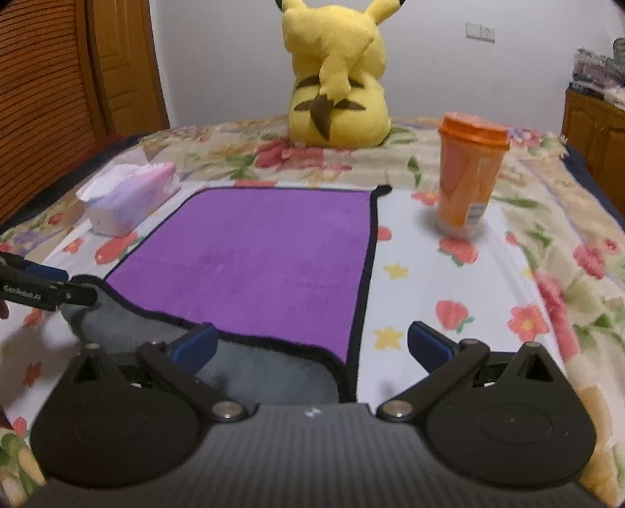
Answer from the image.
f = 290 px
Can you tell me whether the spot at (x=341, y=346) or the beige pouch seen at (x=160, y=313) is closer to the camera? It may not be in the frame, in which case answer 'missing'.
missing

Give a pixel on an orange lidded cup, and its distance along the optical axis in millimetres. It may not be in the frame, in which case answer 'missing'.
(x=467, y=176), 250 mm

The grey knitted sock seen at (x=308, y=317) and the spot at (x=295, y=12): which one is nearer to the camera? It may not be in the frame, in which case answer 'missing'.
missing

